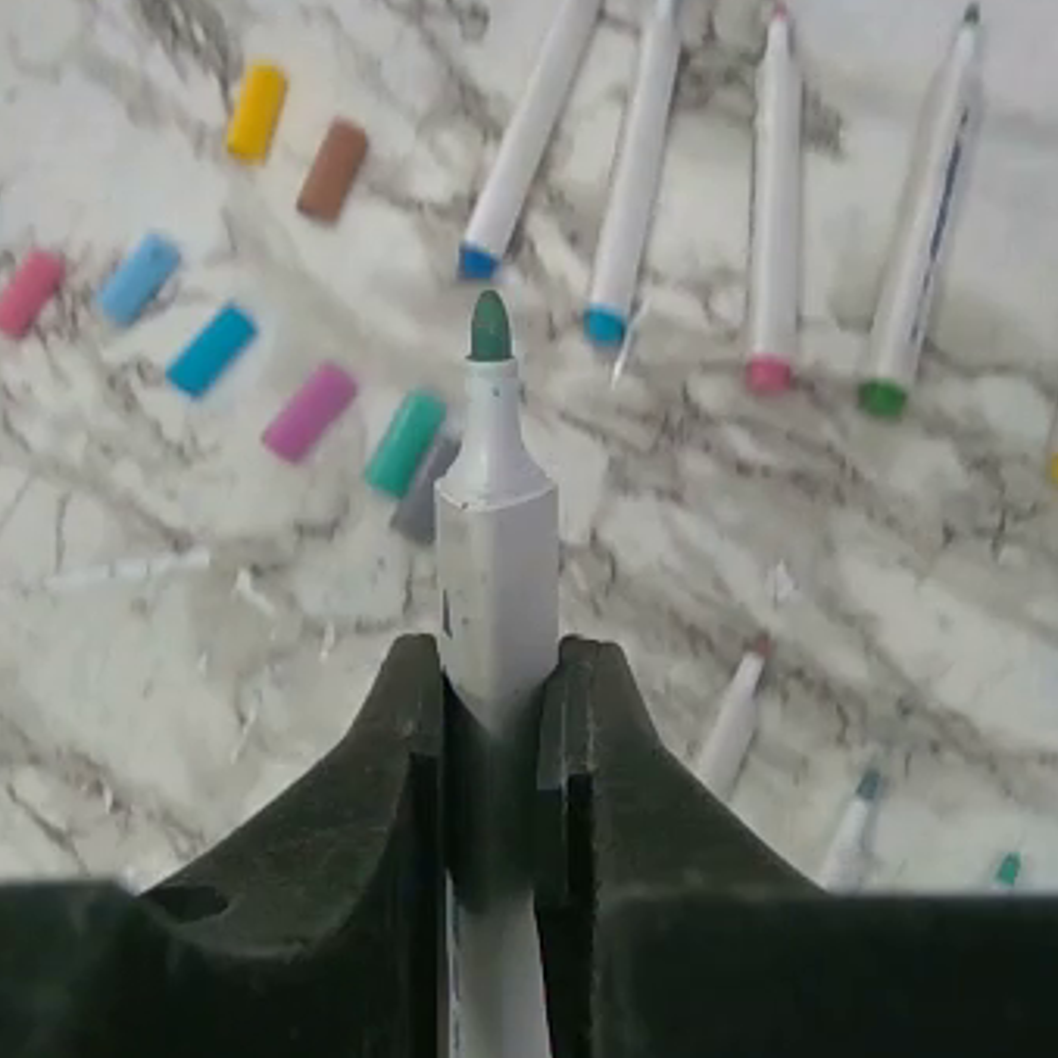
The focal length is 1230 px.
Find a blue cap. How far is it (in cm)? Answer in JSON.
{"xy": [603, 323], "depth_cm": 33.6}
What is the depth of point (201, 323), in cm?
39.2
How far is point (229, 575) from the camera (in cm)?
36.9
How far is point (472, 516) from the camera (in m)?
0.13
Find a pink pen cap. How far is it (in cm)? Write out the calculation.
Pixel: (326, 394)
Opposite edges: (274, 454), (342, 373)
Size in the image = √((342 - 274)² + (454 - 373)²) = 106 px
Actual size ≈ 3.1 cm
Distance = focal length · actual size / size in the image = 1230 · 3.1 / 106 = 36.0 cm
